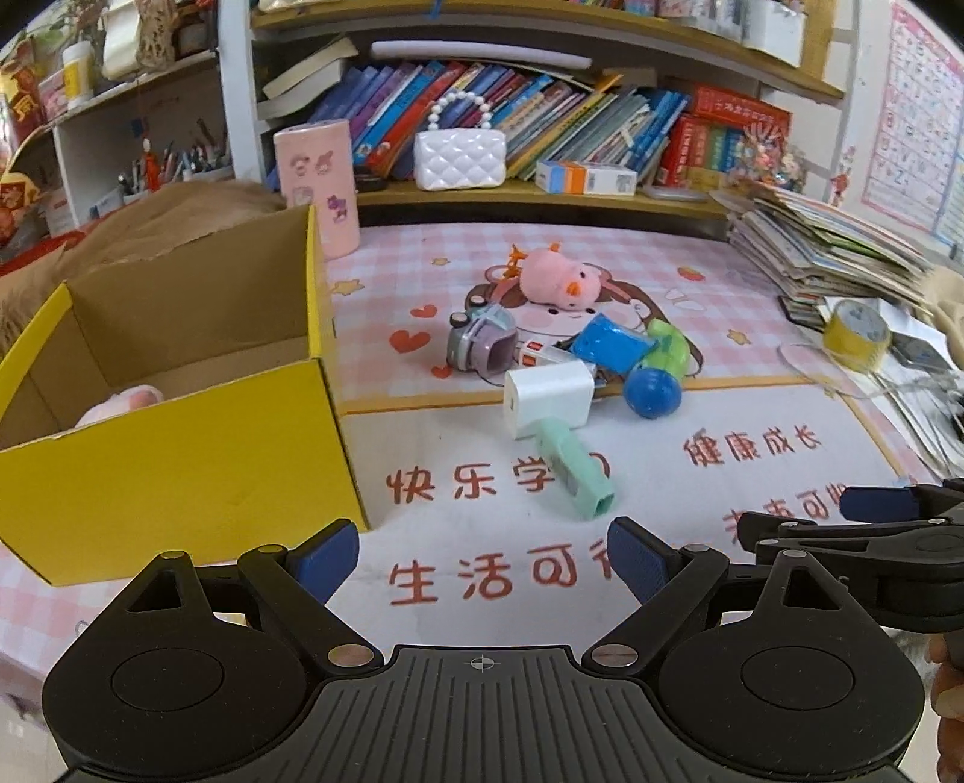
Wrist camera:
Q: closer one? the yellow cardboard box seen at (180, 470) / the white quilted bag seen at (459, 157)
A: yellow cardboard box
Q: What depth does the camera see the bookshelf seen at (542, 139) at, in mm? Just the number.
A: 581
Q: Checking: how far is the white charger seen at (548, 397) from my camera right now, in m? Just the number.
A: 0.271
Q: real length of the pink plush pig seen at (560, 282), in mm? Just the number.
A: 77
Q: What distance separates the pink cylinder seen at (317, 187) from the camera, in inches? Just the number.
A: 16.9
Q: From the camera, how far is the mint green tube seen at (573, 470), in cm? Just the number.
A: 24.9
